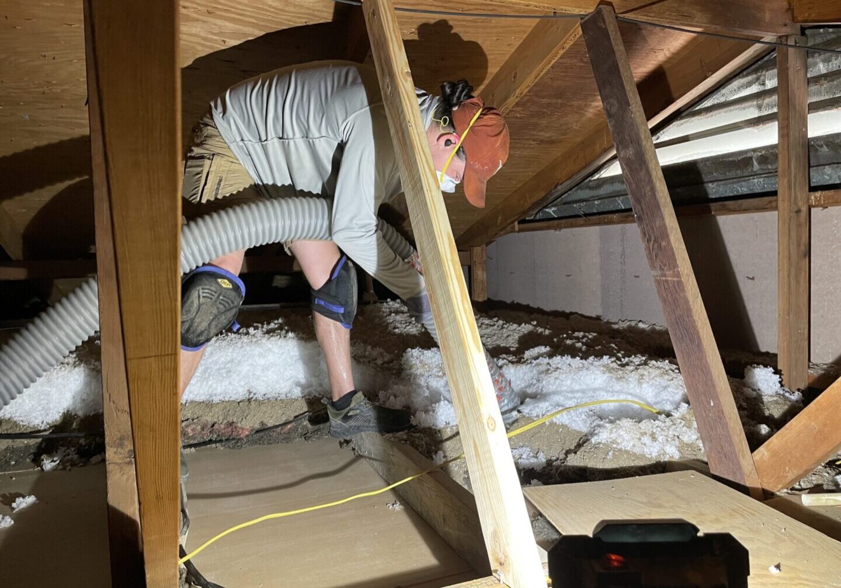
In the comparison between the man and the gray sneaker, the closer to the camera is the man.
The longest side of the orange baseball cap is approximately 0.29 m.
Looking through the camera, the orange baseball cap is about 1.86 m away.
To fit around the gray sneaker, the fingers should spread 0.11 m.
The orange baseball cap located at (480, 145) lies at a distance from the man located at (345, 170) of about 0.37 m.
